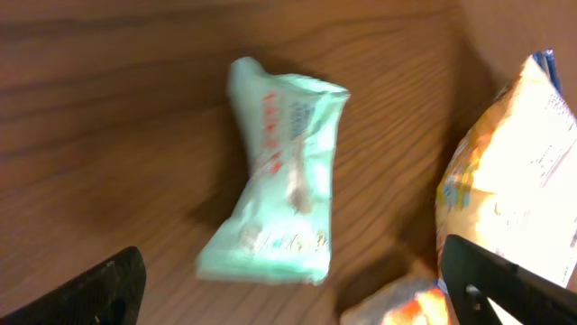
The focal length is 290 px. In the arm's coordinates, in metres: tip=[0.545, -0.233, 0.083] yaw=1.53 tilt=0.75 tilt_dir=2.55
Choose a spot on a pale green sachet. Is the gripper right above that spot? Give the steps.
Pale green sachet: pixel (280, 171)
Spot straight below the gripper: (243, 253)
Offset right in the image ≈ 0.018 m
Offset up in the image ≈ 0.039 m
Image right, in the arm's axes = (cos(yaw), sin(yaw)) = (cos(1.53), sin(1.53)) = (0.041, 0.999)
Image up, in the arm's axes = (-sin(yaw), cos(yaw)) = (-0.999, 0.041)
Move = offset right · image right + offset up · image up = 0.018 · (0.041, 0.999) + 0.039 · (-0.999, 0.041) = (-0.038, 0.020) m
New position = tip + move = (0.545, -0.233) + (-0.038, 0.020) = (0.507, -0.213) m
Distance to move = √((-0.038)² + 0.020²) = 0.043 m
Lined up (within 0.02 m)? 0.043 ≥ 0.02, so no
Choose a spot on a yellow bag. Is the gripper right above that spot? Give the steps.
Yellow bag: pixel (513, 171)
Spot straight below the gripper: (243, 253)
Offset right in the image ≈ 0.224 m
Offset up in the image ≈ 0.053 m
Image right, in the arm's axes = (cos(yaw), sin(yaw)) = (cos(1.53), sin(1.53)) = (0.041, 0.999)
Image up, in the arm's axes = (-sin(yaw), cos(yaw)) = (-0.999, 0.041)
Move = offset right · image right + offset up · image up = 0.224 · (0.041, 0.999) + 0.053 · (-0.999, 0.041) = (-0.044, 0.226) m
New position = tip + move = (0.545, -0.233) + (-0.044, 0.226) = (0.501, -0.007) m
Distance to move = √((-0.044)² + 0.226²) = 0.230 m
Lined up (within 0.02 m)? 0.230 ≥ 0.02, so no
